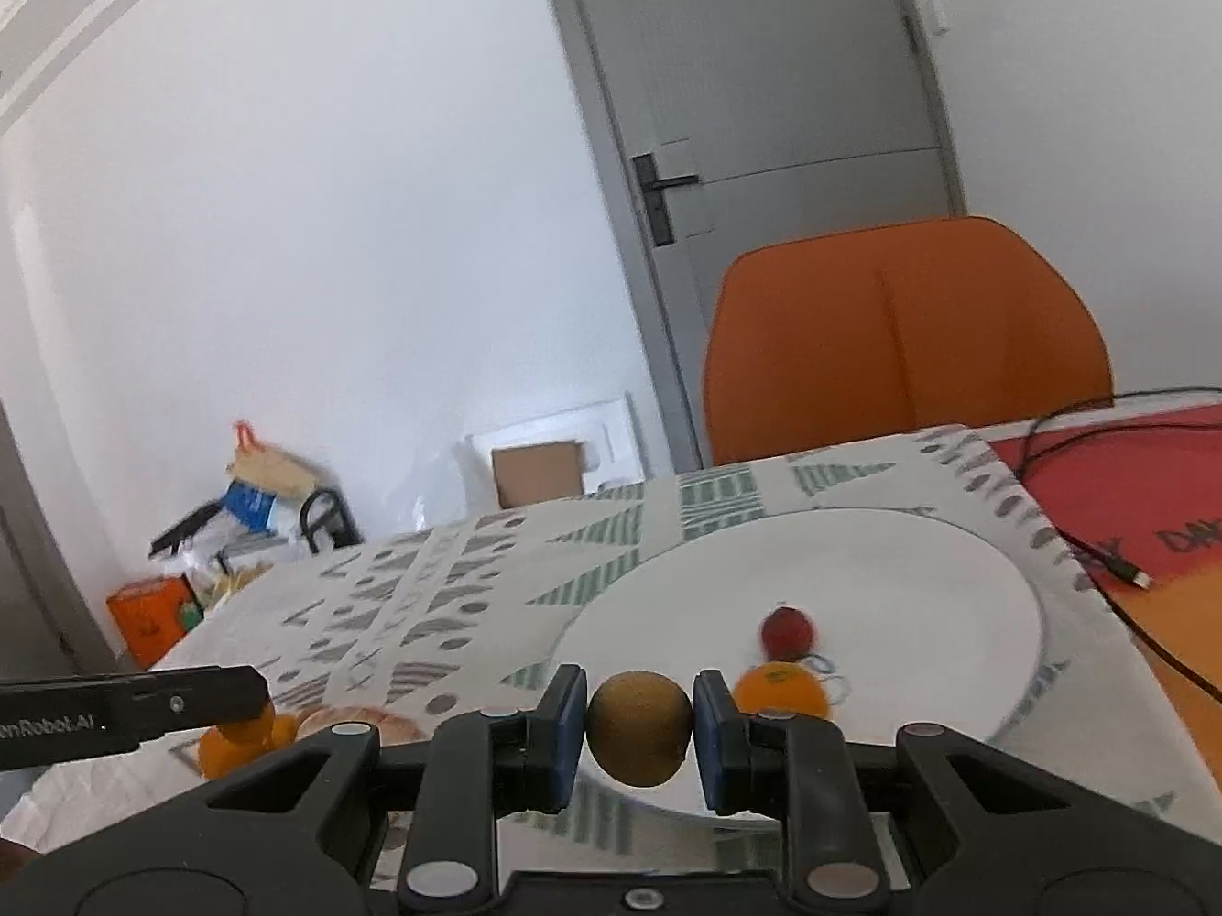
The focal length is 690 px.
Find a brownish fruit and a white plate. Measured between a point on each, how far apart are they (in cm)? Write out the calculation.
Brownish fruit: pixel (637, 722), depth ≈ 11.6 cm
White plate: pixel (927, 623), depth ≈ 28.0 cm
Offset across the image ≈ 12.5 cm
Depth offset = 28.0 − 11.6 = 16.4 cm
Total distance = √(offset across the image² + depth offset²) = √(12.5² + 16.4²) = 20.6 cm
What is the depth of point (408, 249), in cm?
163.0
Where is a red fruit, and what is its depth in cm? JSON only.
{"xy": [785, 631], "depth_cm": 29.5}
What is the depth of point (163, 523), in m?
2.04
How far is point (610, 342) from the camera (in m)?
1.69
